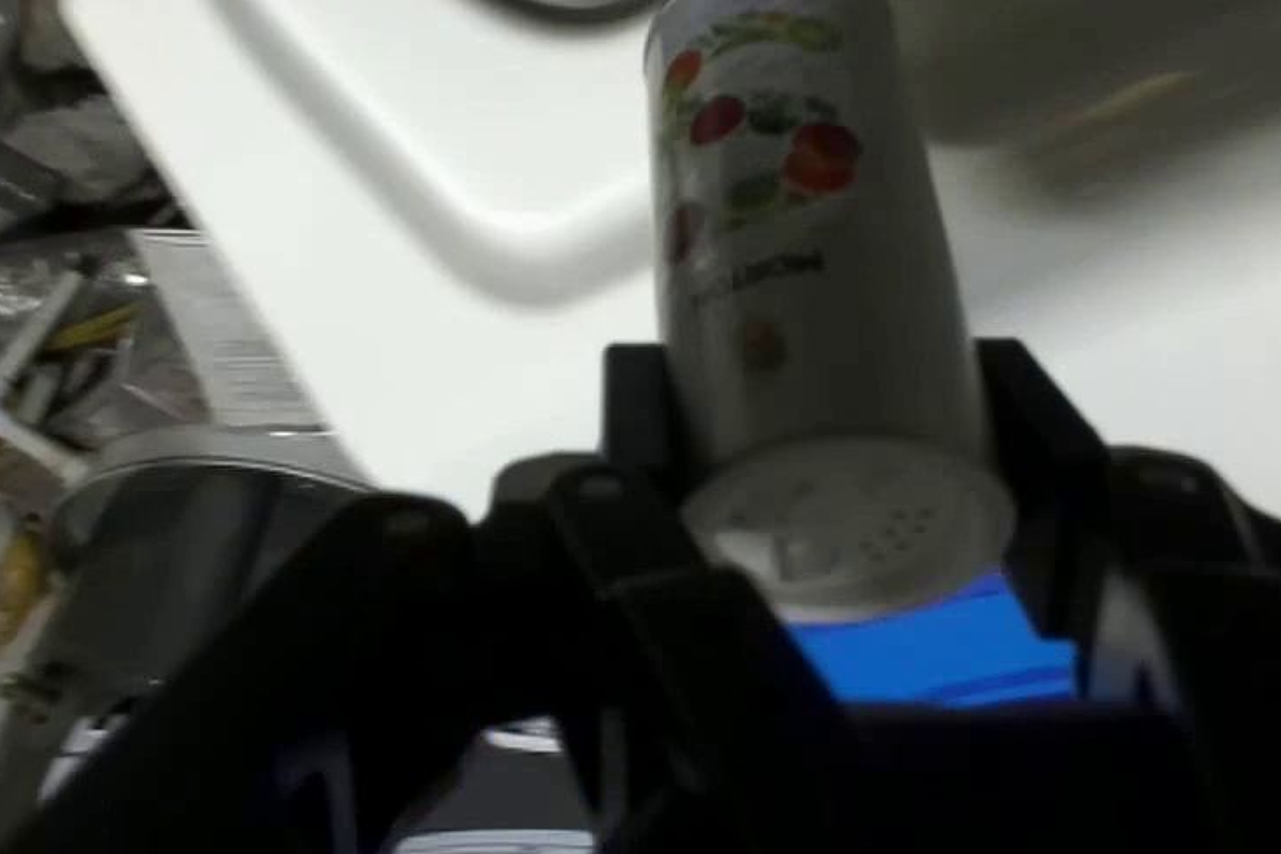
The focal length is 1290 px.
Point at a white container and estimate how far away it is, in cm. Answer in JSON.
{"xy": [796, 207], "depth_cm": 15.4}
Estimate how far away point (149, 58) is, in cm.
39.4
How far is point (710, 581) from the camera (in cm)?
10.2
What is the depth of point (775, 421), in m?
0.138
